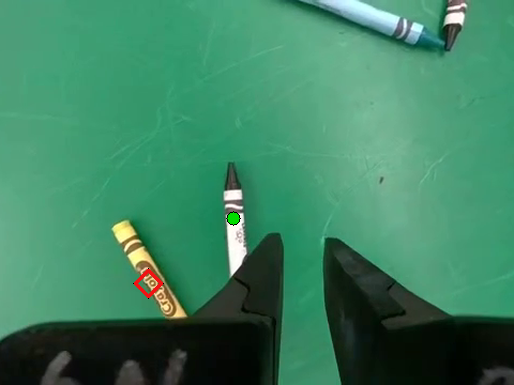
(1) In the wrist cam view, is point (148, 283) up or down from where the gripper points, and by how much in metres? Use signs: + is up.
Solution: -0.041
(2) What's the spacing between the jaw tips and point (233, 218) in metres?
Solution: 0.059
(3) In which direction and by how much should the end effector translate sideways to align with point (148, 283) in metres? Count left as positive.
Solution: 0.068
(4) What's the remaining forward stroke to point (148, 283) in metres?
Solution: 0.040
